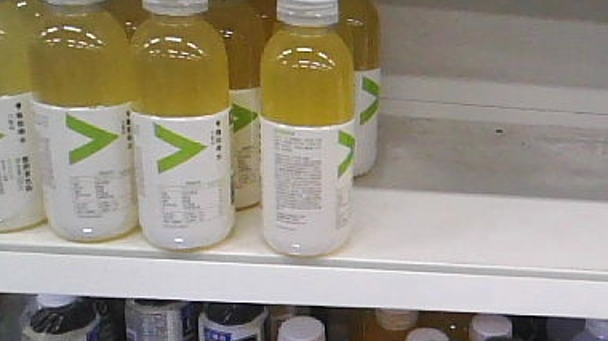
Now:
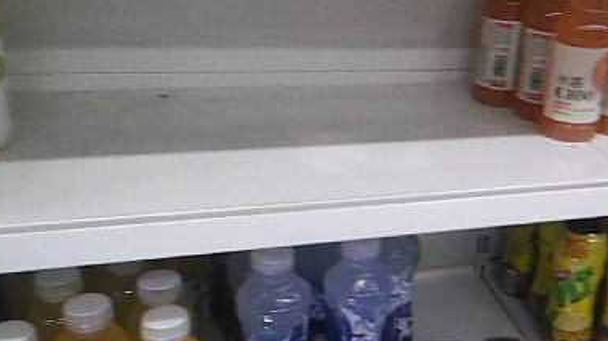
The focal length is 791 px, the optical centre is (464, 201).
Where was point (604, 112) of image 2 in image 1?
out of view
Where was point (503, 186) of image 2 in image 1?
out of view
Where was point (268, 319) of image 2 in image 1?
out of view
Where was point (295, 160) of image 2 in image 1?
out of view
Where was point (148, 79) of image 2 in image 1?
[486, 114]
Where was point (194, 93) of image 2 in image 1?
[530, 132]
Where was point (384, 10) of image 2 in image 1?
out of view
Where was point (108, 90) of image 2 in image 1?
[449, 122]
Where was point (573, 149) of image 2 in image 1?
out of view
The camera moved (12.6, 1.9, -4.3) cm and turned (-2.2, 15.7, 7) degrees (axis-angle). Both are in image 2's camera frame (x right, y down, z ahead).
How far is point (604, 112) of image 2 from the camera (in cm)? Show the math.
In image 1: out of view, so can't triangulate
Estimated depth ~ 87.4 cm
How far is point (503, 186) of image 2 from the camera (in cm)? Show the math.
In image 1: out of view, so can't triangulate
Estimated depth ~ 74.2 cm
